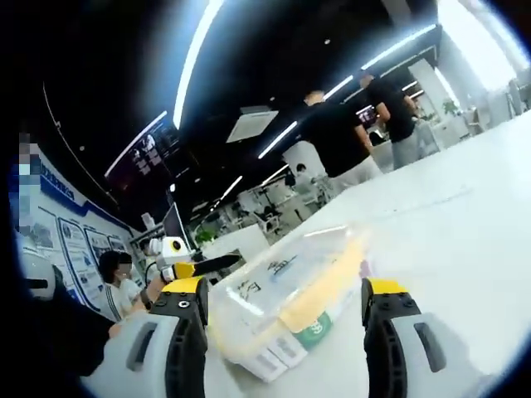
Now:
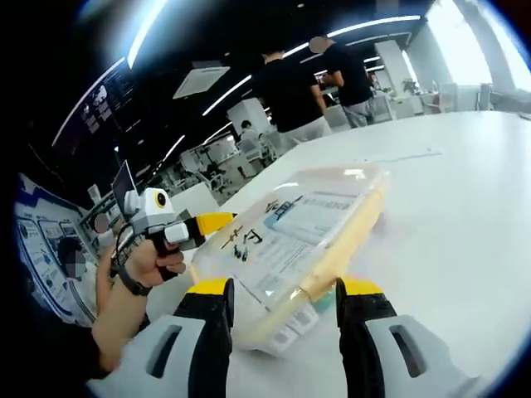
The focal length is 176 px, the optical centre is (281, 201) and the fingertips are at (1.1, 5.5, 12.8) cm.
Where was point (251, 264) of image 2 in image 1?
[250, 304]
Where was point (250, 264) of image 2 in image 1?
[249, 304]
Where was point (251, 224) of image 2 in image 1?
[255, 278]
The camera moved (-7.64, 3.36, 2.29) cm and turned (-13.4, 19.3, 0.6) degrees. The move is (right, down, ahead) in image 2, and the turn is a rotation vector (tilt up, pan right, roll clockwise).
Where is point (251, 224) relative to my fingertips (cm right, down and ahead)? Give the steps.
In image 1: (255, 278)
Lens distortion: small
Without the rotation = (255, 278) rotated by (13.4, -19.3, -0.6) degrees = (194, 239)
Disparity in x = 194 - 251 = -57 px
Pixels from centre = 194 - 281 = -87 px
Depth = (focal length * move right - pixels from centre * move ahead) / disparity = (176 * (-7.64) - (-87) * 2.29) / (-57) = (-1344.64 - (-199.23)) / (-57) = -1145.41 / (-57) = 20.1 cm
Right of the camera = (x - centre x) * depth / focal length = (251 - 281) * 20.1 / 176 = -3.4 cm
Down from the camera = (y - centre y) * depth / focal length = (224 - 201) * 20.1 / 176 = 2.6 cm
From the fingertips = (right, down, depth) - fingertips = (-3.4, 2.6, 20.1) - (1.1, 5.5, 12.8) = (-4.5, -2.9, 7.3) cm
Between the fingers? no
